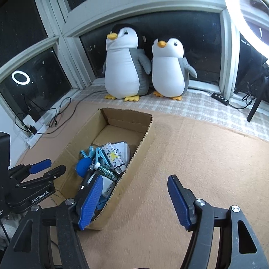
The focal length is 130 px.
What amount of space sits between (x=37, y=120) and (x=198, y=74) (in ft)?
2.356

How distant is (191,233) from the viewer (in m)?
0.155

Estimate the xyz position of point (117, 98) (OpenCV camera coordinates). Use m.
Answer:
(-0.067, -0.143, 0.487)

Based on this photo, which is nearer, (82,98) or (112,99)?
(112,99)

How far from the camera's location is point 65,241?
0.036 meters

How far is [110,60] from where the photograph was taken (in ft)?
1.301

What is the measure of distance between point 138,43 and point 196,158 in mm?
396

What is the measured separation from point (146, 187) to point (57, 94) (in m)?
0.676

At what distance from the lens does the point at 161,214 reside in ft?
0.638

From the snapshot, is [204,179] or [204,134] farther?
[204,134]

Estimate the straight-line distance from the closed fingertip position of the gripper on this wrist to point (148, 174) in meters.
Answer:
0.137

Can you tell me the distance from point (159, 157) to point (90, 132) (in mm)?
195

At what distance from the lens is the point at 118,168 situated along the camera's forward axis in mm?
236

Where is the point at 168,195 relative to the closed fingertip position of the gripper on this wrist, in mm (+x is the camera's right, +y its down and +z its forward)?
(63, 69, 90)

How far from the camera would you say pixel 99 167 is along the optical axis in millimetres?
236

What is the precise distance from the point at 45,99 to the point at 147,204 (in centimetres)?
67.7

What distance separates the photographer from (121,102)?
18.49 inches

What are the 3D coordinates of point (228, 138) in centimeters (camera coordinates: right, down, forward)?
(23.8, 0.6, 26.2)

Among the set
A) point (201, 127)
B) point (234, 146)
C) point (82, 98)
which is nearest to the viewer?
point (234, 146)

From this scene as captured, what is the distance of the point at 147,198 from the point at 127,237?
0.288ft

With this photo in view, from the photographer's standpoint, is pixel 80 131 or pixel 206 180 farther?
pixel 80 131

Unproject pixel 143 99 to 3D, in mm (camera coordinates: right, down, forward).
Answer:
(32, -125, 449)

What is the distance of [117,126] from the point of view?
370 mm

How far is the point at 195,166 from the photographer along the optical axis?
24.1cm

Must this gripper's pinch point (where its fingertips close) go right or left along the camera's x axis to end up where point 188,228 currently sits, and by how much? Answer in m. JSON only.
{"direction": "right", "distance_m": 0.031}

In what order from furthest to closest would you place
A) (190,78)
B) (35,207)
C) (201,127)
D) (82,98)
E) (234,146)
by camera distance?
(82,98) > (190,78) > (201,127) > (234,146) > (35,207)

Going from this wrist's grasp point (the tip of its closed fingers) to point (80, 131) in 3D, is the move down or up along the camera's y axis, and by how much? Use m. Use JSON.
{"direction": "up", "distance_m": 0.054}
